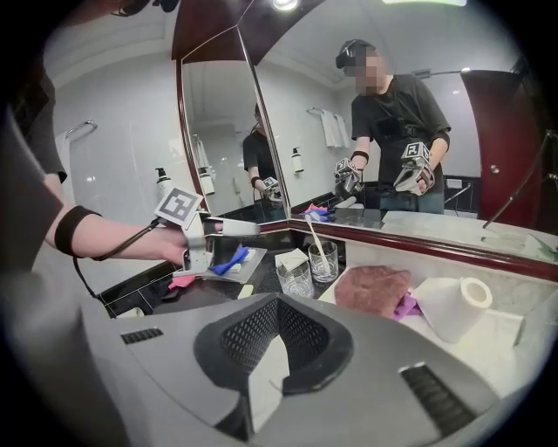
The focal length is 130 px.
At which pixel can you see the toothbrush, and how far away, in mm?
[321, 250], 352 mm

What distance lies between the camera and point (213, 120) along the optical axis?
1.36 metres

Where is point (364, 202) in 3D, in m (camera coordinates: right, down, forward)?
(1.104, -0.313, 1.537)

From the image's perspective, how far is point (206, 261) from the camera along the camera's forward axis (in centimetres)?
21.2

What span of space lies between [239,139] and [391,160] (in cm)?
184.1

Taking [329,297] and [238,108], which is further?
[238,108]

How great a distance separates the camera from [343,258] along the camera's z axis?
35.7cm

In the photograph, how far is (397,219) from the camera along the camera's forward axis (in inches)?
21.50

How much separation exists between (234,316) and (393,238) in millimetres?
316

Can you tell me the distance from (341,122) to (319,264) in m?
1.51

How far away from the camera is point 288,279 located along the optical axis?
275mm

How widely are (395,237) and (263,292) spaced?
36.2 cm

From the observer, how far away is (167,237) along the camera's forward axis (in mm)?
190

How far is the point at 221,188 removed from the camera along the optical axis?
162.1cm

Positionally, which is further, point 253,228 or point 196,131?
point 196,131

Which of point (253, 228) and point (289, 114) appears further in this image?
point (289, 114)

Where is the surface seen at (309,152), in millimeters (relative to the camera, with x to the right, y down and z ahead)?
(230, -587, 941)

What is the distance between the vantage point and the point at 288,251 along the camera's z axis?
54.6 centimetres
